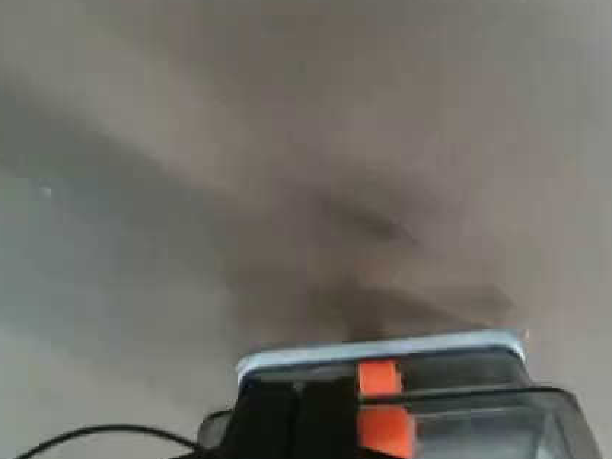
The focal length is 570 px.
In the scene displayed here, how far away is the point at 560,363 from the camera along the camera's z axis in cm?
25.9

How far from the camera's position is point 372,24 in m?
0.16

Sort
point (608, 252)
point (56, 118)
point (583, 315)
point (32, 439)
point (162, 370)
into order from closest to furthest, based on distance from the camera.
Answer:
point (56, 118), point (608, 252), point (583, 315), point (162, 370), point (32, 439)

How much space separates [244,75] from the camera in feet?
0.58

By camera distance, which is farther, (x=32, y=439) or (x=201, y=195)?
(x=32, y=439)

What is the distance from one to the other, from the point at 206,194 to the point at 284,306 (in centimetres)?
6.3

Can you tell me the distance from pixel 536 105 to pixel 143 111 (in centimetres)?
12.7

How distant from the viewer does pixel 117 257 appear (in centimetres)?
22.5

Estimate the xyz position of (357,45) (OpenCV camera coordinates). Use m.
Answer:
(0.016, -0.055, 0.168)

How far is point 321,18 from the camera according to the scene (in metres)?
0.16

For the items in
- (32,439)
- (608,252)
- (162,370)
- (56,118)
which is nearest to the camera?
(56,118)

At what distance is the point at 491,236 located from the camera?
21.2 centimetres

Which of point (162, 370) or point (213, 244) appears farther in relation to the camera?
point (162, 370)

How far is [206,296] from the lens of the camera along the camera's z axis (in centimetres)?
23.7

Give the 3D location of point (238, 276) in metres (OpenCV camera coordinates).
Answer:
(-0.027, 0.019, 0.229)

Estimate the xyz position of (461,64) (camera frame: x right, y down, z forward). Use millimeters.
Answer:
(48, -51, 170)

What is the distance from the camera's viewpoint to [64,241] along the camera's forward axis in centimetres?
22.1

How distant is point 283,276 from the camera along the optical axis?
0.23 m

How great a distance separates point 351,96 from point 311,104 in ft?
0.04

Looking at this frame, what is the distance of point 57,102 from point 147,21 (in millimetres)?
43

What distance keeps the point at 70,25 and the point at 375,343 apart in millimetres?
170

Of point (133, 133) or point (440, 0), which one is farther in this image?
point (133, 133)

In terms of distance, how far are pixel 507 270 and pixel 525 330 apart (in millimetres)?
39
